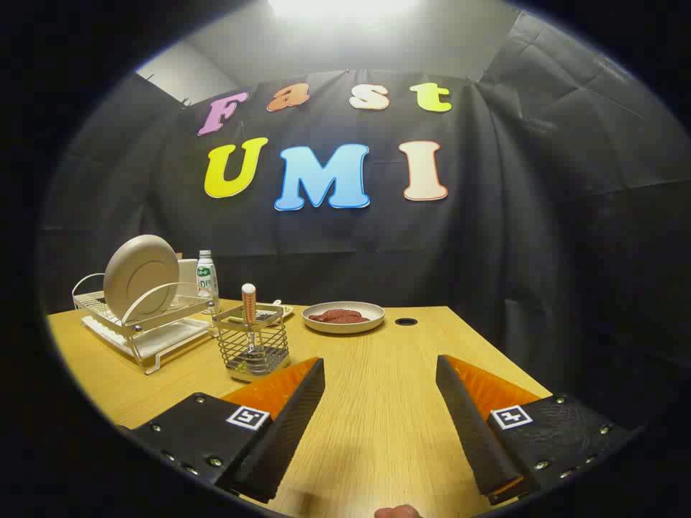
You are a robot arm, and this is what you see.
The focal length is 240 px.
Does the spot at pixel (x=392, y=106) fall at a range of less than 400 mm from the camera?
no

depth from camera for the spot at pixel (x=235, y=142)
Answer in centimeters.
Looks like 87.8 cm.

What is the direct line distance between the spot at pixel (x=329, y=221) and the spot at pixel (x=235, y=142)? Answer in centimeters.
Best guess: 66.7 cm.

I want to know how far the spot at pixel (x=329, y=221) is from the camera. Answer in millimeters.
834 mm or so.

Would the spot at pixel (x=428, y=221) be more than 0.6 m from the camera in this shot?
yes

